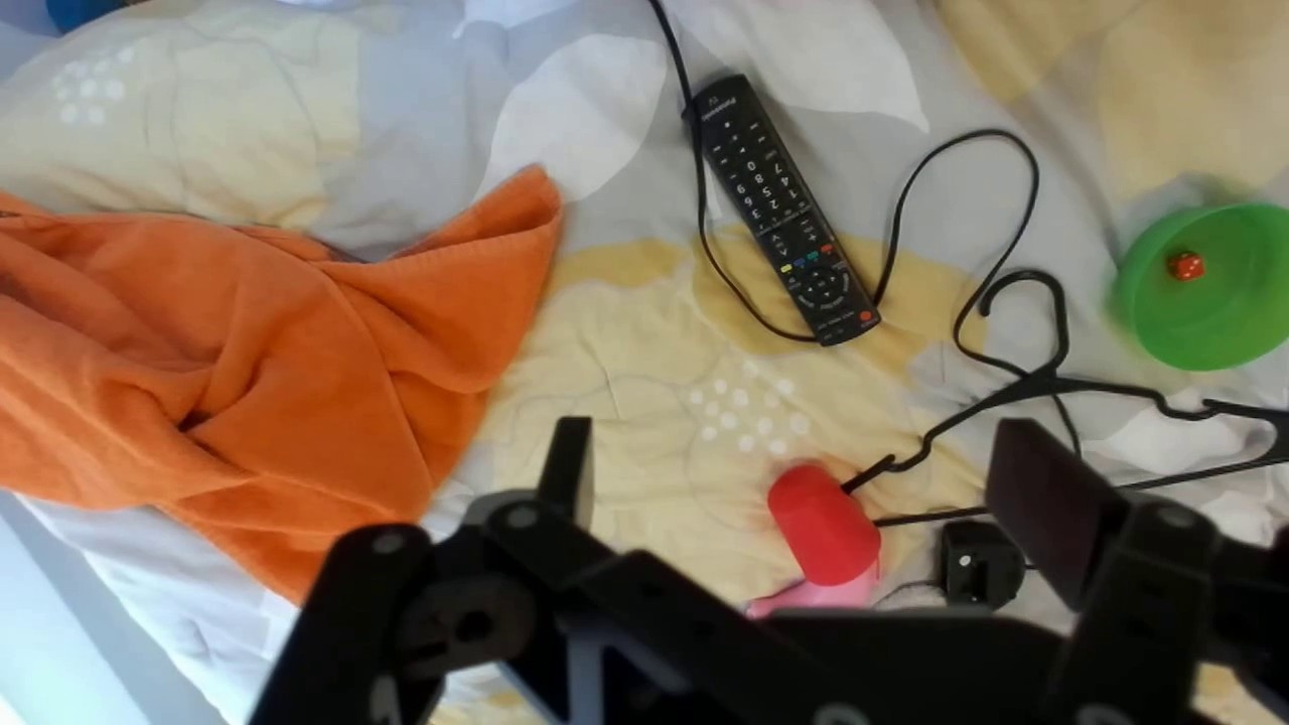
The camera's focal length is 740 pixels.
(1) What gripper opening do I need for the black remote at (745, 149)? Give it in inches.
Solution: I'd put it at 1.9 in.
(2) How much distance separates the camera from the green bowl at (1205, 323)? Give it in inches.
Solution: I'd say 21.2 in.
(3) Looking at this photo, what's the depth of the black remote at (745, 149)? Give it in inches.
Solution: It's 19.7 in away.
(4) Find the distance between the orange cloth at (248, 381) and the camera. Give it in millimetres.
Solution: 514 mm or so.
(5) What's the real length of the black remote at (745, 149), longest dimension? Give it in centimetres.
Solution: My estimate is 21.1 cm.
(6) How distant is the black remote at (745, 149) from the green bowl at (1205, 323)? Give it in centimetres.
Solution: 36.1 cm or so.
